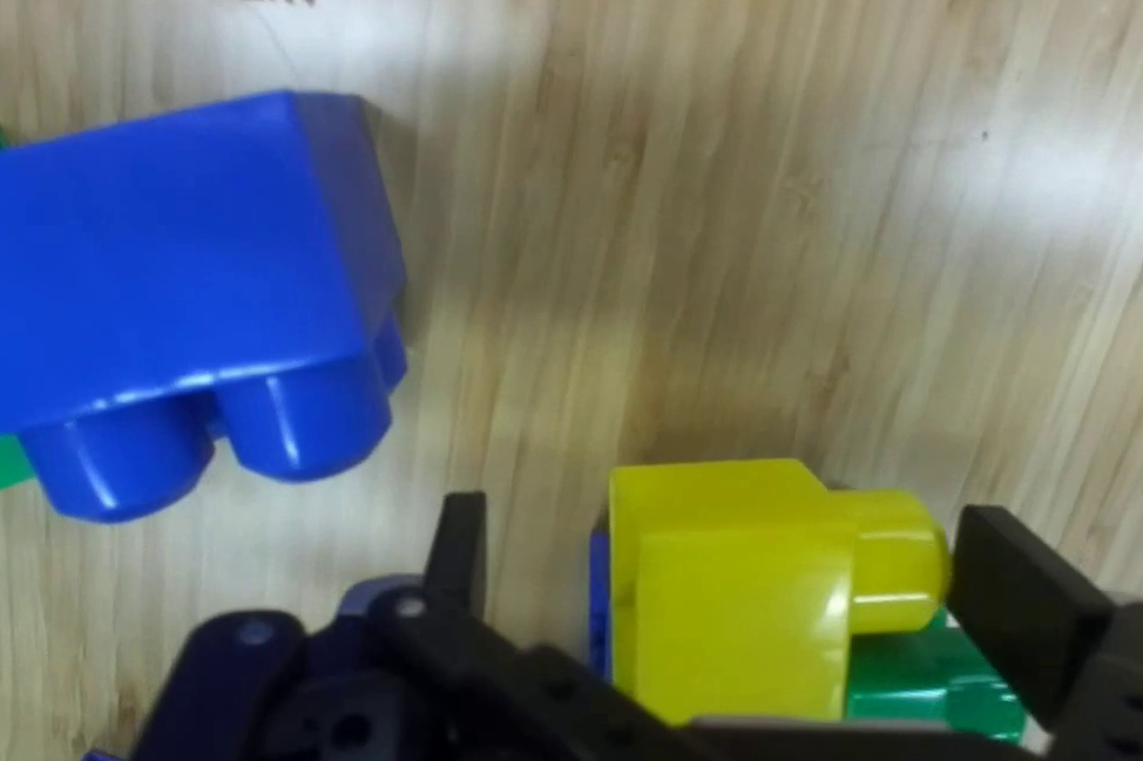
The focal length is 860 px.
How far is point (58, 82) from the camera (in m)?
0.16
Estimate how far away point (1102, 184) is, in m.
0.18
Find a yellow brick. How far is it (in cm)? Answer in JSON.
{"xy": [741, 611], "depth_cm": 13.5}
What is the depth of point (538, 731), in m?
0.09
